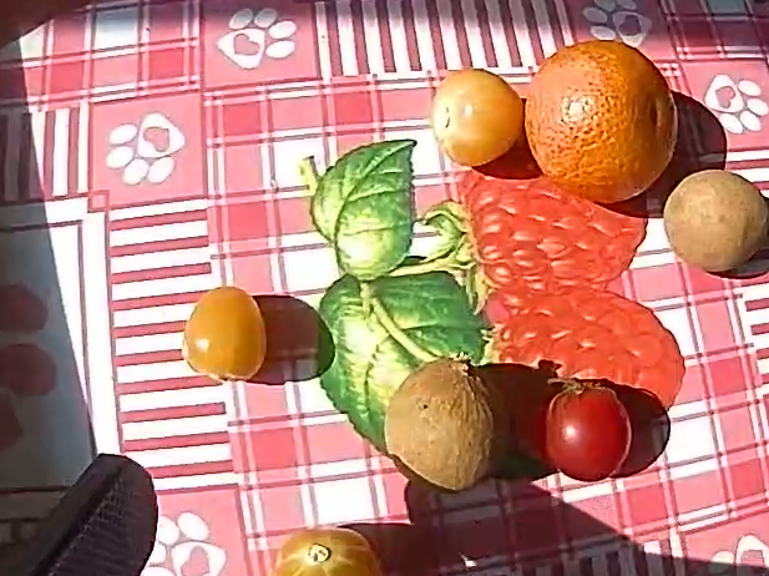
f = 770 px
Which would take more wrapping paper to cover completely, the small yellow tomato at (224, 343) or the orange at (598, 106)?
Answer:
The orange.
Which way, left or right in the camera's view, would the brown round fruit at (439, 427) move if kicked on the side turned away from the orange at (598, 106)?
Answer:
Right.
From the camera's view, does putting your hand on the right side of the small yellow tomato at (224, 343) and pushing move the small yellow tomato at (224, 343) toward the brown round fruit at (439, 427)?
Answer:
No.
Turned upside down by a half turn, would the image show the small yellow tomato at (224, 343) in its left half?
Answer:
No.
Would the gripper need to open wider for the orange at (598, 106) than for the small yellow tomato at (224, 343)?
Answer:
Yes.
